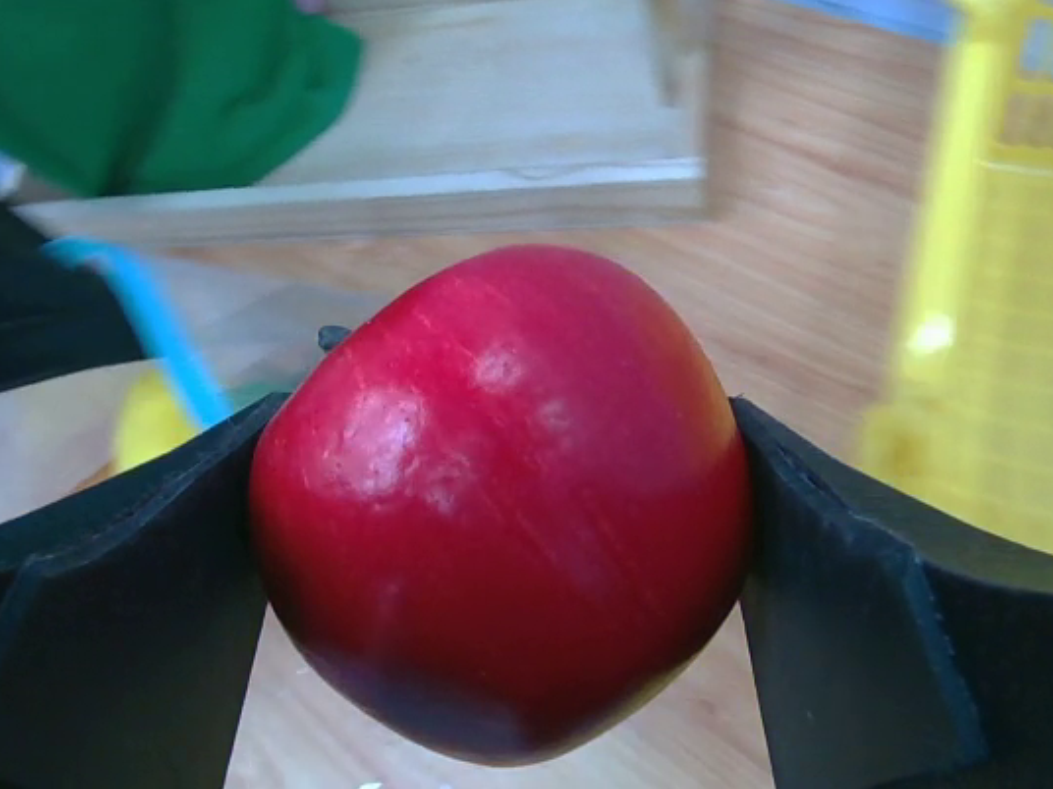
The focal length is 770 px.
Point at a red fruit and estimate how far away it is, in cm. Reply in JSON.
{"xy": [501, 509], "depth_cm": 9.5}
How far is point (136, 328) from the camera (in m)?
0.289
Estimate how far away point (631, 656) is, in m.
0.100
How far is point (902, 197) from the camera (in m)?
0.479
